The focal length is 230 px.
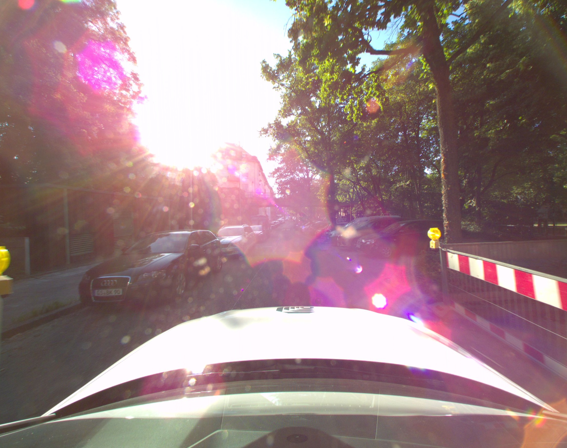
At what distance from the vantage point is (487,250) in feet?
11.8

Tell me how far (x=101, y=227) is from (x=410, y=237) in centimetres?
1279

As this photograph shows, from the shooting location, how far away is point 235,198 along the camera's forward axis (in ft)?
130

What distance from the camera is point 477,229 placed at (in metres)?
13.2

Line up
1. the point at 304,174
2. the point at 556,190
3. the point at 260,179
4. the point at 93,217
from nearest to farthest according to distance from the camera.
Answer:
the point at 93,217 < the point at 304,174 < the point at 556,190 < the point at 260,179

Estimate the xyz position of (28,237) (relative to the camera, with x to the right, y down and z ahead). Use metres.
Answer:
(-7.89, 0.40, 7.43)

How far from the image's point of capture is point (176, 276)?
4841mm

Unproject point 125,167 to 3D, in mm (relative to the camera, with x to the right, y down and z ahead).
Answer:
(-15918, -5599, 23656)

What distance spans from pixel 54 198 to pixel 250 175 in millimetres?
53923

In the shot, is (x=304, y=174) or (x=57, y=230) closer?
(x=57, y=230)

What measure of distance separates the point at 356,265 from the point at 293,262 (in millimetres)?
2373

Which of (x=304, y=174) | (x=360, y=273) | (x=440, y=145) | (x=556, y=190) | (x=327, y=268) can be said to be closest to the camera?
(x=440, y=145)

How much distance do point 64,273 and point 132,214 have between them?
514 centimetres

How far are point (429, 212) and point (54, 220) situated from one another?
25.8 meters

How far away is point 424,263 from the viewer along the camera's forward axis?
4.58 metres

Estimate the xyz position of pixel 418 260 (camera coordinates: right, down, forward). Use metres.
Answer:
(2.93, 0.77, 4.86)

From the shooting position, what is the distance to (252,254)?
37.4ft

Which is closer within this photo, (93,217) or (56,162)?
(93,217)

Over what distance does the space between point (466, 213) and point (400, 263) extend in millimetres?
17351

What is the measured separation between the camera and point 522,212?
1183 cm

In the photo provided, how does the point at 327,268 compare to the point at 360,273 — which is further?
the point at 327,268

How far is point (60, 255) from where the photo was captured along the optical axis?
8.28 metres

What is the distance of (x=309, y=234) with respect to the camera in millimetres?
28311
